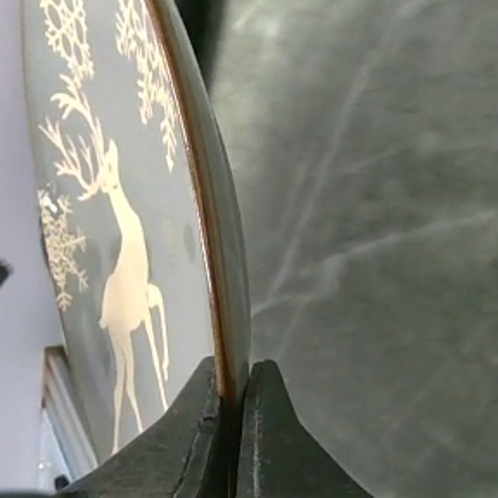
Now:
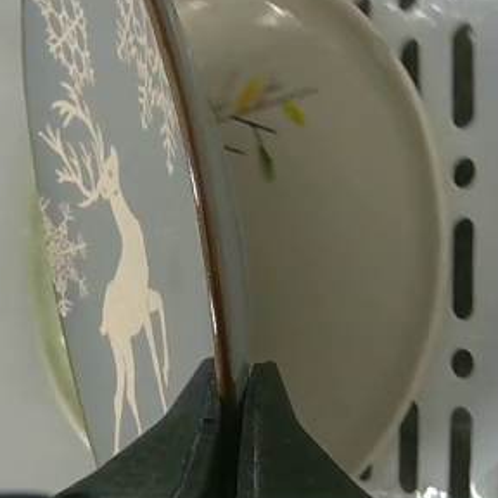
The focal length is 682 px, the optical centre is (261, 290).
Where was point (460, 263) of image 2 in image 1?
out of view
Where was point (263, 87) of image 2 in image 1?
out of view
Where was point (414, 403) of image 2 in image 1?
out of view
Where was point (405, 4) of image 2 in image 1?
out of view
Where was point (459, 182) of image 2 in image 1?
out of view
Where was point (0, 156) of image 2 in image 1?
out of view
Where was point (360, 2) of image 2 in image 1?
out of view
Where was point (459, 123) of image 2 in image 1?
out of view
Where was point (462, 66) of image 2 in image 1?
out of view
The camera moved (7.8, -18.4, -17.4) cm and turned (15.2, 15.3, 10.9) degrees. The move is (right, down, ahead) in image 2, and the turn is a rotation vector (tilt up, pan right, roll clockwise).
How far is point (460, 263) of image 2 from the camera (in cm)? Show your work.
Same point in image 1: out of view, so can't triangulate
Estimated depth ≈ 20.3 cm
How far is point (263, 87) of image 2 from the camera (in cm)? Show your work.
Same point in image 1: out of view, so can't triangulate
Estimated depth ≈ 23.9 cm
